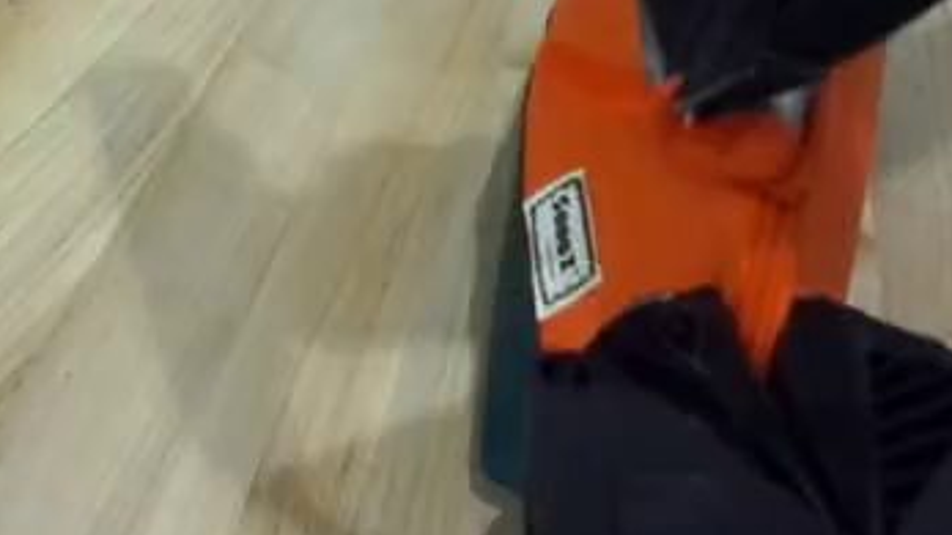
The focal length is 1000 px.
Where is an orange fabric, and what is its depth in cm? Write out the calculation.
Pixel: (580, 105)
Edges: (528, 108), (872, 141)
Span in pixels = sqrt((872 - 528)**2 + (141 - 108)**2) = 346 px
True span ~ 7.9 cm
Distance from the camera = focal length * true span / span in pixels = 1000 * 7.9 / 346 = 22.8 cm
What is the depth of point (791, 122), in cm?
19.2
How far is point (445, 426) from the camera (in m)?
0.260
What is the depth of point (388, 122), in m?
0.333
